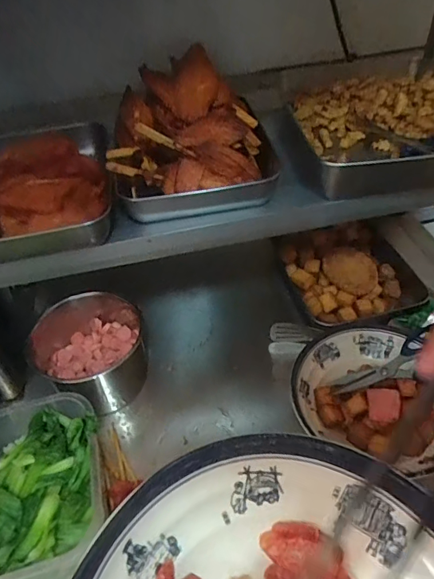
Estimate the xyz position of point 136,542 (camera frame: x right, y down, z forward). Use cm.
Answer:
(-4.1, 13.0, 23.1)

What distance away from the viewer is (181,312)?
77.8 centimetres

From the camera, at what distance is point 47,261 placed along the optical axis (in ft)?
1.706

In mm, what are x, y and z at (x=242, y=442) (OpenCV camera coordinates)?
(15, 87, 256)

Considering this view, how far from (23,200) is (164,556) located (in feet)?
1.299

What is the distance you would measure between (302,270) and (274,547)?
0.526 metres

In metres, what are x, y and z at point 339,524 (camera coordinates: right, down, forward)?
(0.071, 0.137, 0.261)

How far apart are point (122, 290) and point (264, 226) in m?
0.327

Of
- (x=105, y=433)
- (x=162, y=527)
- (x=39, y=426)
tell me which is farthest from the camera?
(x=105, y=433)

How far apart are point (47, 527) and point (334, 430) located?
0.345m

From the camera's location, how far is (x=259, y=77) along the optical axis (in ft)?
2.437

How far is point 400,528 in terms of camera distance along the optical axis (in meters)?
0.247

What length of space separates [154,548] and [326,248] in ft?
2.072

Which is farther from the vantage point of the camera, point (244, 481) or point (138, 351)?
point (138, 351)

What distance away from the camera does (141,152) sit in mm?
557

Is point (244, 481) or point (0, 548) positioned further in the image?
point (0, 548)

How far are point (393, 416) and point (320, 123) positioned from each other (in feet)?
1.382

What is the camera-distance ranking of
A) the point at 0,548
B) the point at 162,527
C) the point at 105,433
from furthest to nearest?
the point at 105,433 → the point at 0,548 → the point at 162,527

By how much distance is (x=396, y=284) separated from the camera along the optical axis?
2.450 ft

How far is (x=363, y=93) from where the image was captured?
66.1 cm

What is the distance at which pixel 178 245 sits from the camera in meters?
0.540

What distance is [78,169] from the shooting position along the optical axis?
56.0cm
